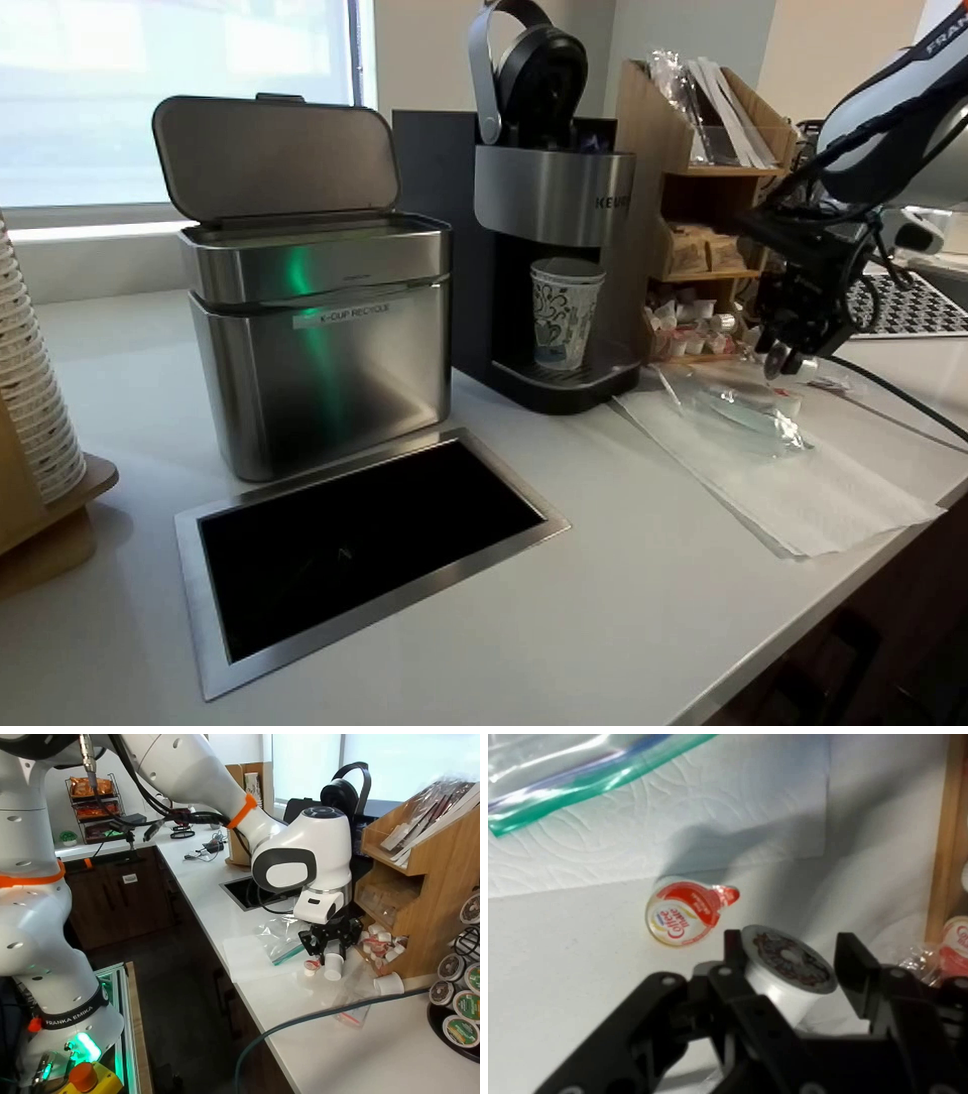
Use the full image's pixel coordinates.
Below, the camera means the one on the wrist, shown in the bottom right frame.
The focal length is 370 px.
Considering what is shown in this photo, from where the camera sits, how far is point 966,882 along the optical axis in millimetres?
211

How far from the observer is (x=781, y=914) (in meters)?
0.211

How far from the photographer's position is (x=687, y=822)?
0.604ft

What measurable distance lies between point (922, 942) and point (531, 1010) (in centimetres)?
23.4

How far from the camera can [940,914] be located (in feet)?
0.730

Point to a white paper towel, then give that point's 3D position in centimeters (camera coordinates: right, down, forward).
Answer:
(608, 854), at (-5.9, -3.0, 18.2)

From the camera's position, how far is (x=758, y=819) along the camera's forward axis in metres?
0.190

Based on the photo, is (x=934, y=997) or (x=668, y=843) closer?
(x=934, y=997)

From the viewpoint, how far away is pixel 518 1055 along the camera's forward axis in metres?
0.206

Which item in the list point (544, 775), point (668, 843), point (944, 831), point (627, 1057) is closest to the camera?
point (627, 1057)

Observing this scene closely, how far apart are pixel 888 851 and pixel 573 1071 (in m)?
0.196

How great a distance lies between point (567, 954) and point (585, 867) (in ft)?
0.160

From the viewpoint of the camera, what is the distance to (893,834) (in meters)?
0.210

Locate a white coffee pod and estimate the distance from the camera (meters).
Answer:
(794,963), 0.161 meters

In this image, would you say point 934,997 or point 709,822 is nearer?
point 934,997

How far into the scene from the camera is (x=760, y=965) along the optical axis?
14.6 cm

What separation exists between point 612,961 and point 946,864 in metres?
0.198

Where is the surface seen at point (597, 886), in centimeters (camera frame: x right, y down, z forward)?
(-6.7, -1.4, 18.8)

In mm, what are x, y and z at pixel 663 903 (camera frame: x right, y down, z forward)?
(-30, -5, 167)

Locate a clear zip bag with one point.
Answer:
[563,789]
